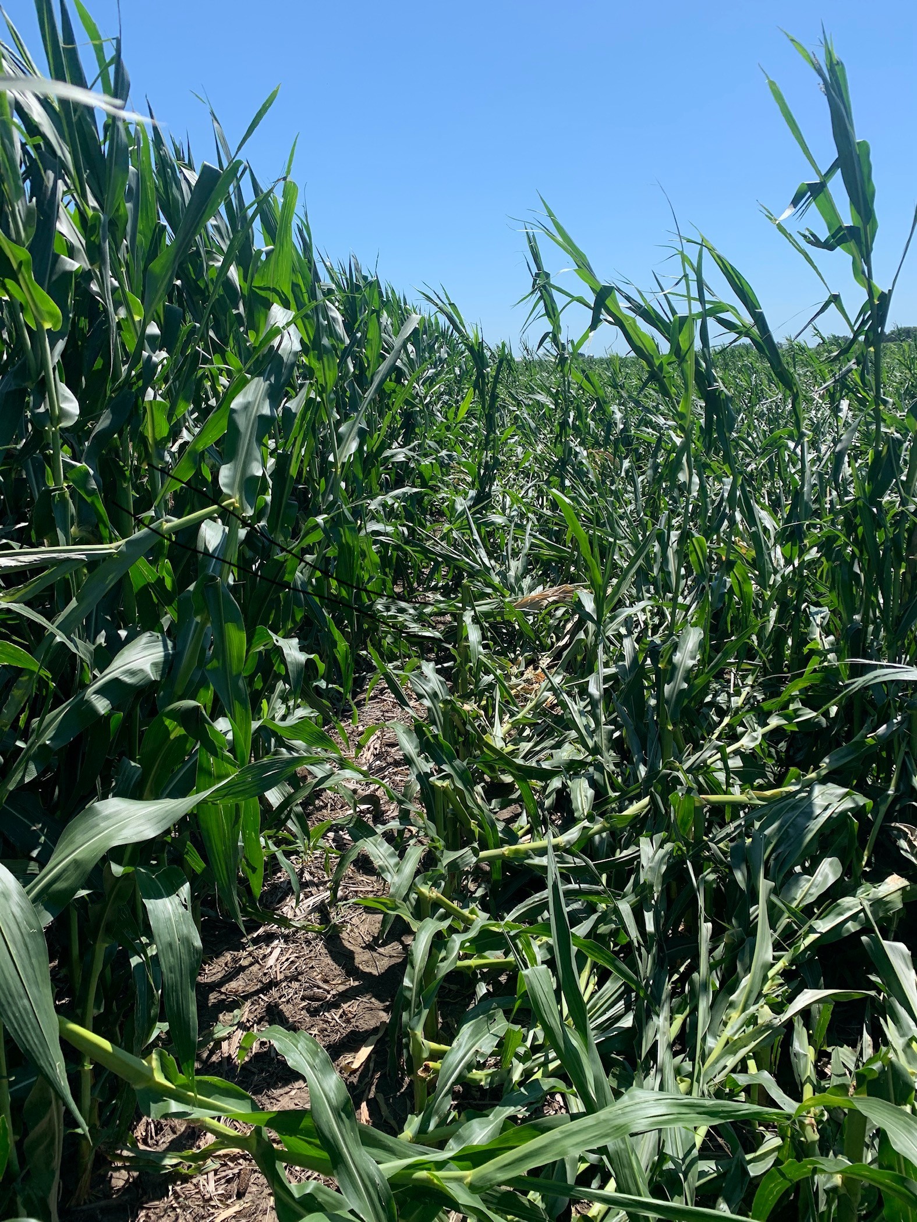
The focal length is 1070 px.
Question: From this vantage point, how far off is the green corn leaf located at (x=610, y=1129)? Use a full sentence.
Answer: By my estimate, the green corn leaf located at (x=610, y=1129) is 4.3 feet from the camera.

